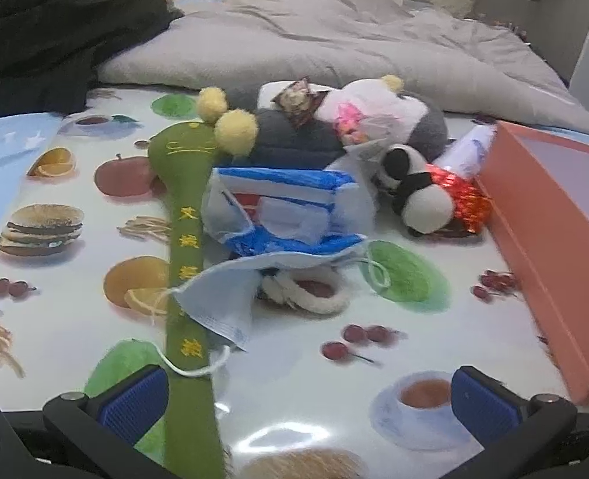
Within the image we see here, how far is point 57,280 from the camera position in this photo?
1.185 ft

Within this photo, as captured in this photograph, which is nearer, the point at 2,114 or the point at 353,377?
the point at 353,377

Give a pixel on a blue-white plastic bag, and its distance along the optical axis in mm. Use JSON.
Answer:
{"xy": [288, 205], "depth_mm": 383}

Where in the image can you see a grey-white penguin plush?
(387, 112)

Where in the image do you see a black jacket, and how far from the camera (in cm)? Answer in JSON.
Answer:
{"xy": [49, 36], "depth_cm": 60.0}

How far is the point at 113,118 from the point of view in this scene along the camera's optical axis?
0.613m

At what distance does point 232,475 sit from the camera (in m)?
0.256

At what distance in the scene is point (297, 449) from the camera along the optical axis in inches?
10.89

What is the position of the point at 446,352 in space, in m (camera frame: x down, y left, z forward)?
(0.097, -0.132, 0.356)

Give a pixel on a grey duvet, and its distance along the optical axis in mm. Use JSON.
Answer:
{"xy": [342, 36], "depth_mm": 891}

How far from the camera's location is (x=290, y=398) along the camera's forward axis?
307 millimetres

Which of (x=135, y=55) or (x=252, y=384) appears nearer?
(x=252, y=384)

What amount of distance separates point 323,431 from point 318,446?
0.012m

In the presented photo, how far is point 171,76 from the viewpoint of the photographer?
69.6 centimetres

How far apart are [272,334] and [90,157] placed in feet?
1.176

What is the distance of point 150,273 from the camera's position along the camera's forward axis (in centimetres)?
38.5

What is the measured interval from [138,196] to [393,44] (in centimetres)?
63.1

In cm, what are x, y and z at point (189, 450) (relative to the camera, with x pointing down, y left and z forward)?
(13.0, 6.7, 24.4)

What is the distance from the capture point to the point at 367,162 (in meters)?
0.459

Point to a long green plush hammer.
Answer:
(190,275)

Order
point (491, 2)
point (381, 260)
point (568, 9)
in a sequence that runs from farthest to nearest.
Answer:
point (491, 2) → point (568, 9) → point (381, 260)

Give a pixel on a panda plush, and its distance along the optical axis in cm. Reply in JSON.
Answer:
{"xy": [417, 188], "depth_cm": 46.8}

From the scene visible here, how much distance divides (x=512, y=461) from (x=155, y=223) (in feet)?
1.392
